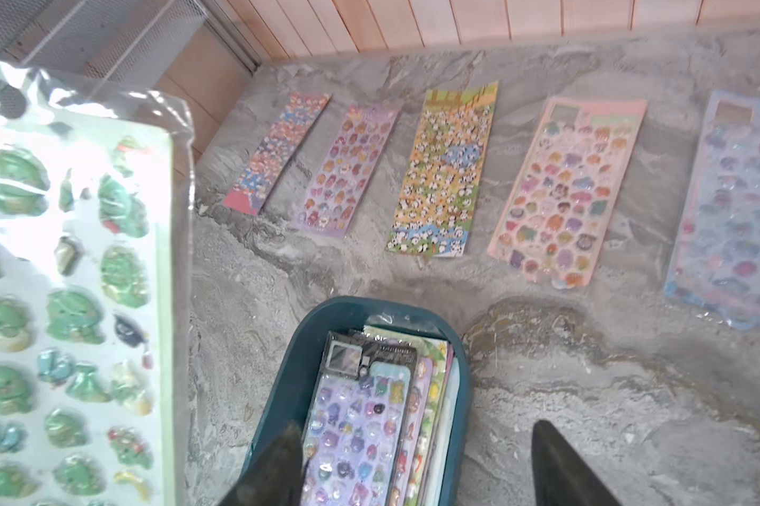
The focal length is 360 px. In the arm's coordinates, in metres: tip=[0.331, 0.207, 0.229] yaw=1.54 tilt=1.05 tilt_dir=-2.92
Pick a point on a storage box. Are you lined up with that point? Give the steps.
Storage box: at (284, 366)
Going straight down, the gripper lands at: (534, 459)
Error right in the picture ≈ -0.194 m
Error up in the picture ≈ 0.064 m
Picture right, in the arm's axes = (cos(yaw), sin(yaw)) = (cos(1.54), sin(1.54)) = (0.031, 1.000)
Picture up, in the arm's axes = (-sin(yaw), cos(yaw)) = (-1.000, 0.031)
Move = error right * picture right + error up * picture up = -0.194 * (0.031, 1.000) + 0.064 * (-1.000, 0.031) = (-0.070, -0.192) m
Goal = tip + move = (0.331, 0.207) + (-0.070, -0.192) = (0.261, 0.015) m
Length of the move = sqrt((-0.070)^2 + (-0.192)^2) = 0.204 m
Lined up (within 0.02 m)? 0.204 >= 0.02, so no
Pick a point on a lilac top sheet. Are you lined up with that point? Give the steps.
Lilac top sheet: at (355, 450)
Going straight down, the gripper lands at: (534, 459)
Error right in the picture ≈ -0.144 m
Error up in the picture ≈ 0.006 m
Picture right, in the arm's axes = (cos(yaw), sin(yaw)) = (cos(1.54), sin(1.54)) = (0.031, 1.000)
Picture up, in the arm's axes = (-sin(yaw), cos(yaw)) = (-1.000, 0.031)
Move = error right * picture right + error up * picture up = -0.144 * (0.031, 1.000) + 0.006 * (-1.000, 0.031) = (-0.010, -0.144) m
Goal = tip + move = (0.331, 0.207) + (-0.010, -0.144) = (0.321, 0.063) m
Length of the move = sqrt((-0.010)^2 + (-0.144)^2) = 0.144 m
Lined up (within 0.02 m)? 0.144 >= 0.02, so no
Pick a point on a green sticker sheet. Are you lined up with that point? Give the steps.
Green sticker sheet: at (40, 312)
Going straight down, the gripper lands at: (534, 459)
Error right in the picture ≈ -0.130 m
Error up in the picture ≈ 0.037 m
Picture right, in the arm's axes = (cos(yaw), sin(yaw)) = (cos(1.54), sin(1.54)) = (0.031, 1.000)
Picture up, in the arm's axes = (-sin(yaw), cos(yaw)) = (-1.000, 0.031)
Move = error right * picture right + error up * picture up = -0.130 * (0.031, 1.000) + 0.037 * (-1.000, 0.031) = (-0.041, -0.129) m
Goal = tip + move = (0.331, 0.207) + (-0.041, -0.129) = (0.290, 0.078) m
Length of the move = sqrt((-0.041)^2 + (-0.129)^2) = 0.135 m
Lined up (within 0.02 m)? 0.135 >= 0.02, so no
